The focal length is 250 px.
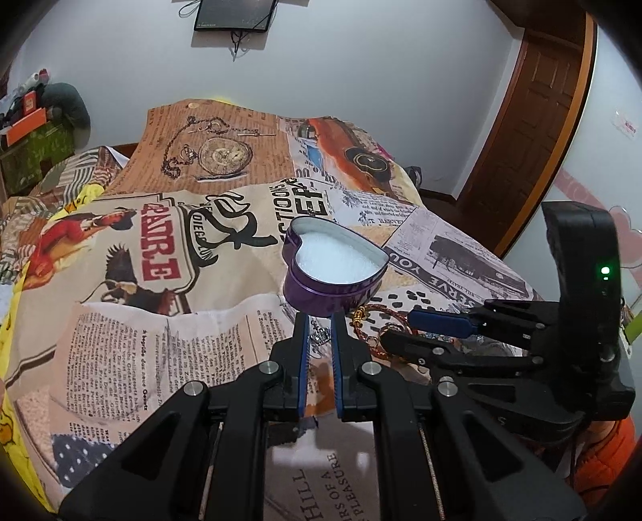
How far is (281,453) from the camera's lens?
100mm

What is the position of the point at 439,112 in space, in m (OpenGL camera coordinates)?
(0.884, 1.100, -1.463)

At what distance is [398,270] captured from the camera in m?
0.268

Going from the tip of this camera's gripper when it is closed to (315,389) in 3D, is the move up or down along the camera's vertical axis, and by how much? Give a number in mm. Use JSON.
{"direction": "down", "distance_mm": 47}

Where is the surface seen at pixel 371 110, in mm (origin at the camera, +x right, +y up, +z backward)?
(325, 973, -1382)

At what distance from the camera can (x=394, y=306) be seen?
0.224m

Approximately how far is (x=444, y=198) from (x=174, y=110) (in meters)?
2.253

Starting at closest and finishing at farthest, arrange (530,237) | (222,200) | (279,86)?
(222,200) < (530,237) < (279,86)

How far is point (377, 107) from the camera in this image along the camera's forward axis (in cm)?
137.2

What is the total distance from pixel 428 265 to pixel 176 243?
11.46 inches

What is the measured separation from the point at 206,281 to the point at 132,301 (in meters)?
0.070

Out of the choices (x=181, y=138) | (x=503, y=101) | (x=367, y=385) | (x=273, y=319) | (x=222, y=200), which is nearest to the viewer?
(x=367, y=385)

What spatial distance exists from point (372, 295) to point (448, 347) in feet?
0.360

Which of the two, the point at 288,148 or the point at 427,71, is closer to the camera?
the point at 288,148

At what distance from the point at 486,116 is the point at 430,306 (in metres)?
2.268

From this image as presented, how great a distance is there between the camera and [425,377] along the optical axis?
15.7 centimetres

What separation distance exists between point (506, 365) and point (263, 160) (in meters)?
0.548

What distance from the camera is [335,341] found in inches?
3.85

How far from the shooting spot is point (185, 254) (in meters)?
0.223

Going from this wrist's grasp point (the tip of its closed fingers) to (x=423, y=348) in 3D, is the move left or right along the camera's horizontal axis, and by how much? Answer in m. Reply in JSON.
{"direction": "right", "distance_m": 0.063}

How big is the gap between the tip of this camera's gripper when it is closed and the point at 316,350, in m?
0.044

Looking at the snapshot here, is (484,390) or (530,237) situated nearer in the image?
(484,390)

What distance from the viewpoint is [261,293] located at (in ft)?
0.632

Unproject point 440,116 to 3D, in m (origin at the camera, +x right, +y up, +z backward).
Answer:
(0.900, 1.080, -1.493)

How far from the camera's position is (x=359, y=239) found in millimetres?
244

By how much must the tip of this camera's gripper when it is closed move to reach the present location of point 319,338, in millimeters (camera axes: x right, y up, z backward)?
(-2, -23, -43)
